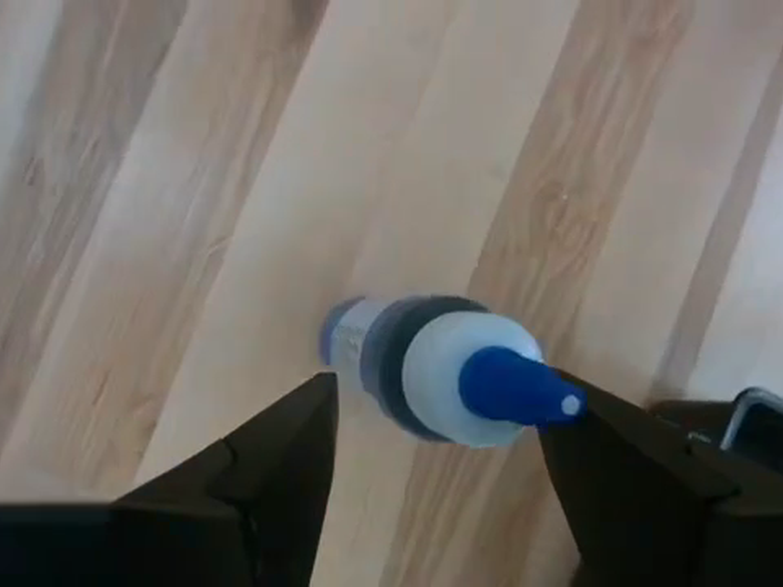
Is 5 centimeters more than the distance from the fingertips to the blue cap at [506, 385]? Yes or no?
Yes.
